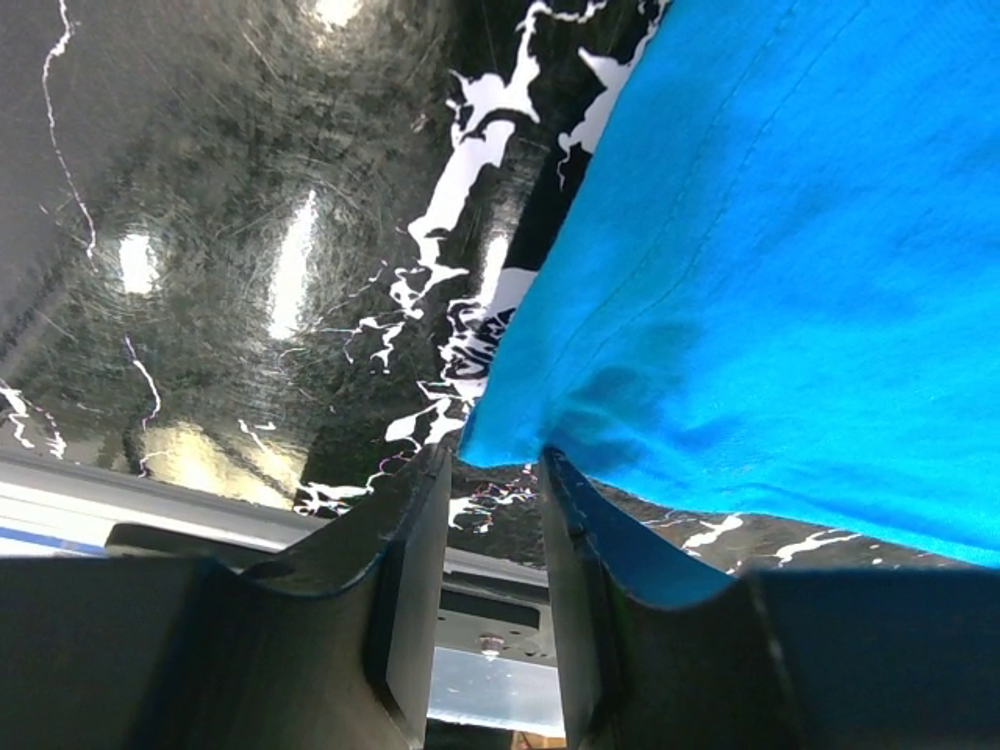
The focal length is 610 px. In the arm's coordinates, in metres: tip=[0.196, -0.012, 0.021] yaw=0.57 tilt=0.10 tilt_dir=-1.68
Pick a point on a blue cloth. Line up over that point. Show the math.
Blue cloth: at (755, 327)
Where the gripper would land: (496, 434)
Gap right in the image ~ 0.050 m
Gap up in the image ~ 0.044 m
Image right, in the arm's axes = (cos(yaw), sin(yaw)) = (cos(0.57), sin(0.57)) = (0.842, 0.540)
Image up, in the arm's axes = (-sin(yaw), cos(yaw)) = (-0.540, 0.842)
Move = gap right * image right + gap up * image up = 0.050 * (0.842, 0.540) + 0.044 * (-0.540, 0.842) = (0.018, 0.064) m
Target = tip + move = (0.196, -0.012) + (0.018, 0.064) = (0.214, 0.052) m
Length of the move = sqrt(0.018**2 + 0.064**2) = 0.066 m
Lined up before moving (within 0.02 m)? 0.066 >= 0.02, so no
